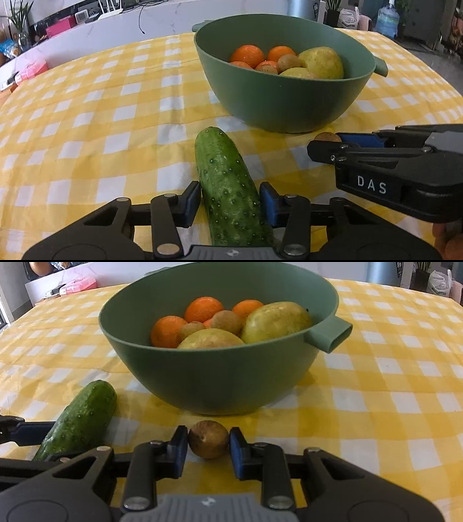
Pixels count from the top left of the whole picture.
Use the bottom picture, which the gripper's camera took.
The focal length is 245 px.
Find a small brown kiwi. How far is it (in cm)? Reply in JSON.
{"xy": [209, 439], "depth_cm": 13.1}
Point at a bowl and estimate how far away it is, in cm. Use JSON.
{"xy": [213, 384], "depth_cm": 13.8}
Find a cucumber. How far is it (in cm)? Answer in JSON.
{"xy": [82, 419], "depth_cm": 16.1}
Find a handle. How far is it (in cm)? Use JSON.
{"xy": [332, 335], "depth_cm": 11.8}
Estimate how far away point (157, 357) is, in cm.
12.8
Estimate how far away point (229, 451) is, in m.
0.163
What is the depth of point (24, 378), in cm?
26.7
